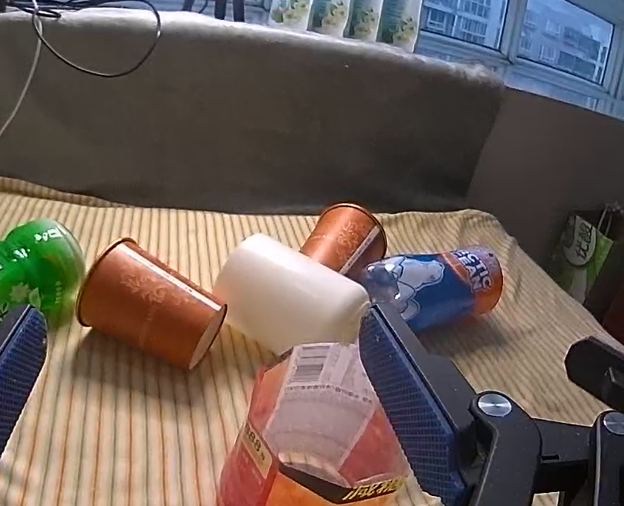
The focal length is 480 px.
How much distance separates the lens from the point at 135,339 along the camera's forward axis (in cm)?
28.9

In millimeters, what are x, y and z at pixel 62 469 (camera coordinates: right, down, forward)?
(-128, 126, 217)

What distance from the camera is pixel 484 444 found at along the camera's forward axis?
0.08 meters

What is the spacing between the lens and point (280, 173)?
578 millimetres

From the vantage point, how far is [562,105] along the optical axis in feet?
2.25

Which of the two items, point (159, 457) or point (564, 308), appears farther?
point (564, 308)

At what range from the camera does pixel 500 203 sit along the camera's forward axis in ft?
2.43

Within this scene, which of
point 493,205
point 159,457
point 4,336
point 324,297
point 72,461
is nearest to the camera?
point 4,336

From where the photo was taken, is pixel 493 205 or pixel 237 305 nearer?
pixel 237 305

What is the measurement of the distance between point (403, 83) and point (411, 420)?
1.798 feet

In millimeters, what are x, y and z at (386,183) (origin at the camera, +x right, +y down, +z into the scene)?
(104, -92, 642)

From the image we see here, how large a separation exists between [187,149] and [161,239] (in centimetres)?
13.1

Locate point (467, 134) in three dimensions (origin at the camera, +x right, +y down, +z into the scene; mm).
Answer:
(229, -160, 645)

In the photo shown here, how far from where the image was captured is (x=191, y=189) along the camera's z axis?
544 mm

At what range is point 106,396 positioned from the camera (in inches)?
10.68

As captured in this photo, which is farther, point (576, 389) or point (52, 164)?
point (52, 164)

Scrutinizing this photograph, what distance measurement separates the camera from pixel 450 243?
54.9 centimetres

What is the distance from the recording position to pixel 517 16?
140.2 cm

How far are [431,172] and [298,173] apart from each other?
0.20 m

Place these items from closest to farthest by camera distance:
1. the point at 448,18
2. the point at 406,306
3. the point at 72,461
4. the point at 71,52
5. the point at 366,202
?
1. the point at 72,461
2. the point at 406,306
3. the point at 71,52
4. the point at 366,202
5. the point at 448,18

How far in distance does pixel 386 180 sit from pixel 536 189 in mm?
312

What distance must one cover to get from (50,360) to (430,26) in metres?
1.49

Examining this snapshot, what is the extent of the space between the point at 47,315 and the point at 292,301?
184mm
